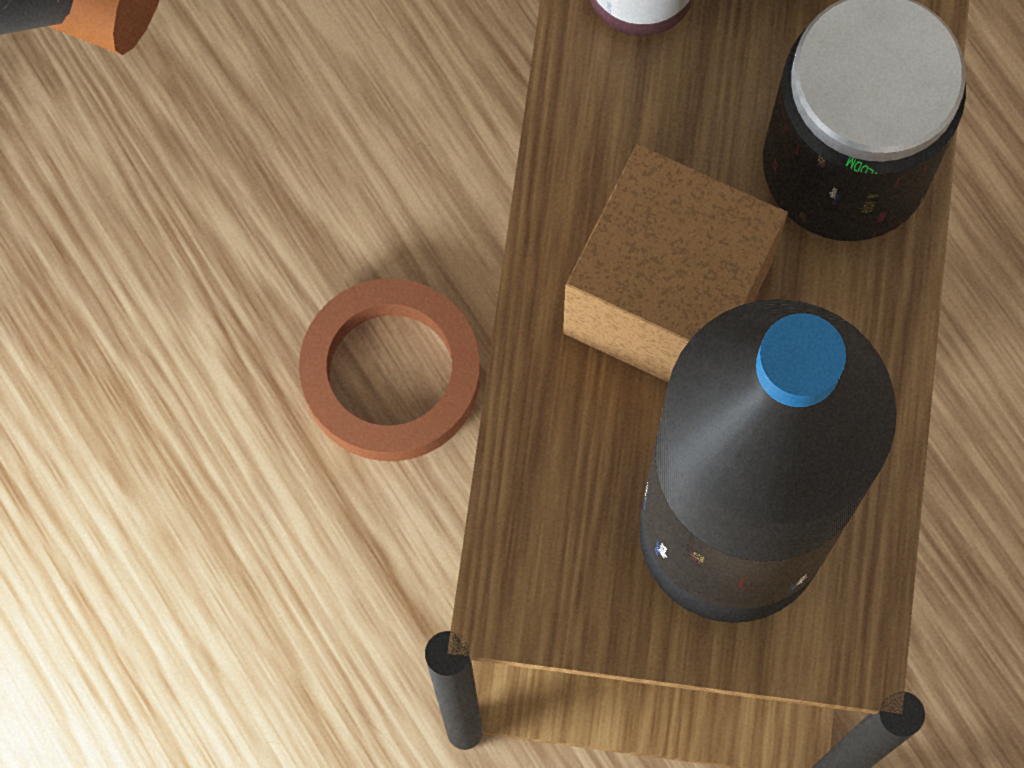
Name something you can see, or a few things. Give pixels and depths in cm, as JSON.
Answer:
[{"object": "bottle", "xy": [762, 456], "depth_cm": 89.3}]

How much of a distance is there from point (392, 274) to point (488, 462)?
0.370 m

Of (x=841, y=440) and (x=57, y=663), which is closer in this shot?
(x=841, y=440)

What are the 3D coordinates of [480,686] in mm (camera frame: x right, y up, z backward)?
(-19, -178, -1435)

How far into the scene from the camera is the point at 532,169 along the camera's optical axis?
1201 millimetres

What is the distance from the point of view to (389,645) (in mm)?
1454

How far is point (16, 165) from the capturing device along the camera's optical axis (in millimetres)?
1533

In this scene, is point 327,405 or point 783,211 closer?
point 783,211

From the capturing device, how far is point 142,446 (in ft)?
4.876

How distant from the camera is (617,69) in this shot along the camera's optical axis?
1215 millimetres

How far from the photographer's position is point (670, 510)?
39.43 inches

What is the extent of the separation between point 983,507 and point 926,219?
33.0 cm

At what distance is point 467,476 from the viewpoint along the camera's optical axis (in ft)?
4.856

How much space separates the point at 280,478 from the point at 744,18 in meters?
0.437

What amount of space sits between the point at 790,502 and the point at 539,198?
0.331 m

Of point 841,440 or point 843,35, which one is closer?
point 841,440

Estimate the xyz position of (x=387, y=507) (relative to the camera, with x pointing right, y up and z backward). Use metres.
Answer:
(-0.075, -0.075, -1.475)

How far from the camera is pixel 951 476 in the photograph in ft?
4.848
